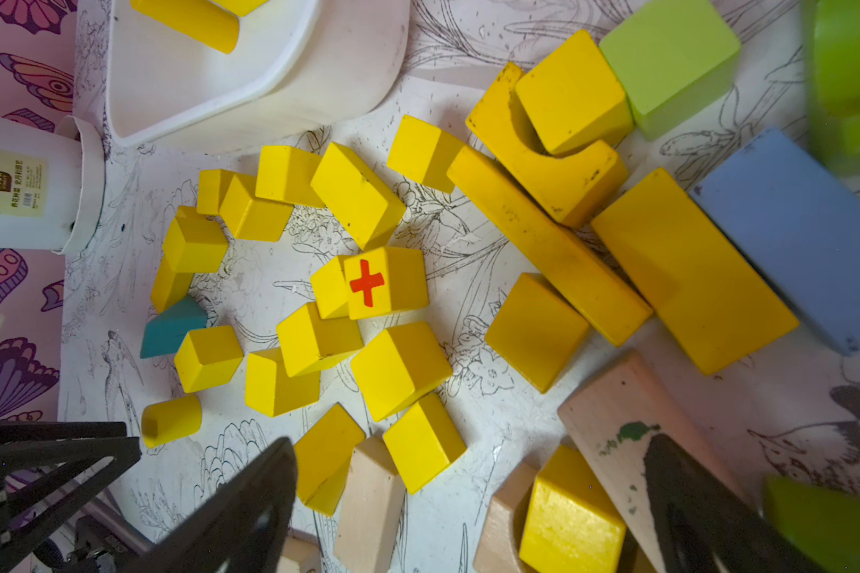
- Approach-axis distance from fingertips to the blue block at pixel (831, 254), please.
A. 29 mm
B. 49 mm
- A.
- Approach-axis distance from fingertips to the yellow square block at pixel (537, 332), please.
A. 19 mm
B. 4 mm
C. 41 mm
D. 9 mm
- C.
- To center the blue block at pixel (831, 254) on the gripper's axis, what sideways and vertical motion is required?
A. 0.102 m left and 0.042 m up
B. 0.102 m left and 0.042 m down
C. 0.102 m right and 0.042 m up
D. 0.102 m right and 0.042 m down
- C.
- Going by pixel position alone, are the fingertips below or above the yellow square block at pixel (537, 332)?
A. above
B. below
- B.
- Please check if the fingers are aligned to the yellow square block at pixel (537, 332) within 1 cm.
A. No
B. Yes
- A.
